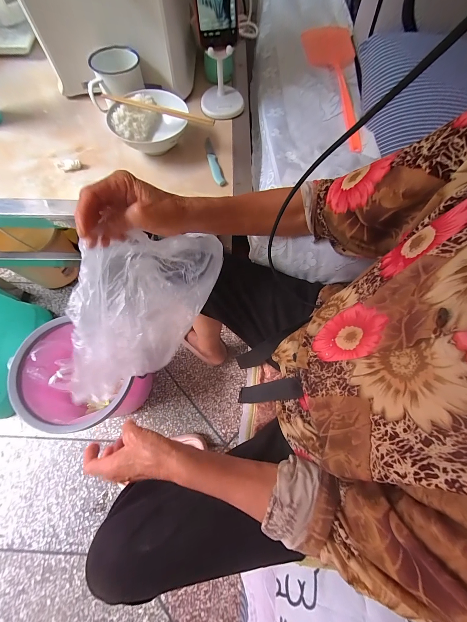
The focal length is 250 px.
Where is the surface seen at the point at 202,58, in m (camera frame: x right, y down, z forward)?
(-0.070, -0.570, 0.567)

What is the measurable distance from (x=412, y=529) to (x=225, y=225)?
375 mm

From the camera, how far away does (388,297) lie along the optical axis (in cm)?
25.5

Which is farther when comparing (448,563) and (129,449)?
(129,449)

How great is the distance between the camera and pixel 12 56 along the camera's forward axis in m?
0.619

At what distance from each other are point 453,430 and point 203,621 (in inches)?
34.69

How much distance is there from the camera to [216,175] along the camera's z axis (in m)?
0.507

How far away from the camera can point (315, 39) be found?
691mm

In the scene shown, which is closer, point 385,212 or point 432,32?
point 385,212

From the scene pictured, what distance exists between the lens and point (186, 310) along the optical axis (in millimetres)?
389

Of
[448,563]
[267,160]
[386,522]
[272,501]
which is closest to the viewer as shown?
[448,563]

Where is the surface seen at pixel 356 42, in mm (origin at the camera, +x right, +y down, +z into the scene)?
(331, -723, 676)

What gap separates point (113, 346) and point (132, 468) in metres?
0.157

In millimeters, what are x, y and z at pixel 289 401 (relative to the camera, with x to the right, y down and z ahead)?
(84, 137, 379)

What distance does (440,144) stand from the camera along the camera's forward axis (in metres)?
0.232

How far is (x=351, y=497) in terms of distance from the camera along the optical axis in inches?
10.77

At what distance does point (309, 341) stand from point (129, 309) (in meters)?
0.254

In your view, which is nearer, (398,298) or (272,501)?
(398,298)

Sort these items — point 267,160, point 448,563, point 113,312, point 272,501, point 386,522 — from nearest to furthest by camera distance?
point 448,563
point 386,522
point 272,501
point 113,312
point 267,160

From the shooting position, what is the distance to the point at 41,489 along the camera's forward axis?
73.7 centimetres

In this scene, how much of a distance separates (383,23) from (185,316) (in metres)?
0.804

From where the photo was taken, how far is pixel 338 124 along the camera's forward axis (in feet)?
1.863

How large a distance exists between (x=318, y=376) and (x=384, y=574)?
18.6cm
